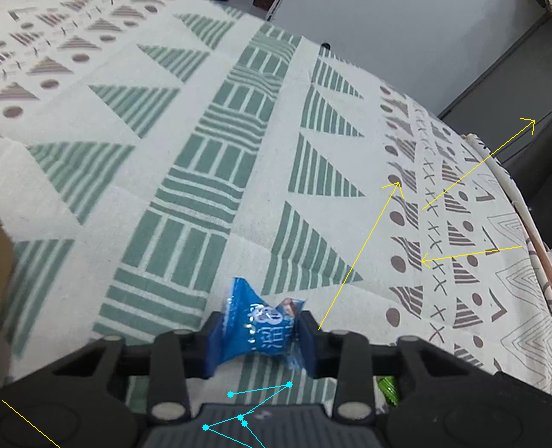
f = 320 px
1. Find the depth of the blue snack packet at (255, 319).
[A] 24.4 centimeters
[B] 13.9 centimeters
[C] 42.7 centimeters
B
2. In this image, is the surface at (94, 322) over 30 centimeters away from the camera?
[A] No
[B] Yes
A
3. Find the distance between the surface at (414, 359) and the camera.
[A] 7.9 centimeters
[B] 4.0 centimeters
A
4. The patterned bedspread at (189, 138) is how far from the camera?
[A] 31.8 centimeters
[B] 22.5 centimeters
B
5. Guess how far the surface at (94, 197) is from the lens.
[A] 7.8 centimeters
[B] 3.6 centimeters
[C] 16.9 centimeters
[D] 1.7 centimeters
C
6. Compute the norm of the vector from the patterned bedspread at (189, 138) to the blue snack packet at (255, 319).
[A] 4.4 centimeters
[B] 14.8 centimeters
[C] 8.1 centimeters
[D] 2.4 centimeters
B
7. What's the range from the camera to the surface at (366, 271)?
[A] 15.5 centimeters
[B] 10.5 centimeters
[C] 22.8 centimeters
C
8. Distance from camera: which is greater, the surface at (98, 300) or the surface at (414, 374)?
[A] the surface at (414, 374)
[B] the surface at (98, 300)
B
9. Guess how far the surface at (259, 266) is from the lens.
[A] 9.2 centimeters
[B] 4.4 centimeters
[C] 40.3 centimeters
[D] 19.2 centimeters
D
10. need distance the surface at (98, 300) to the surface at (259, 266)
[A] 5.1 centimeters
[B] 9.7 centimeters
B
